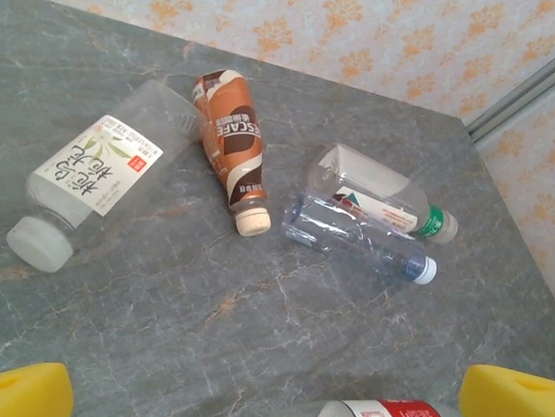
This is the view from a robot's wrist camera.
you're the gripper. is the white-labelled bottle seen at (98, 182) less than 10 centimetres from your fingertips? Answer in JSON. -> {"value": false}
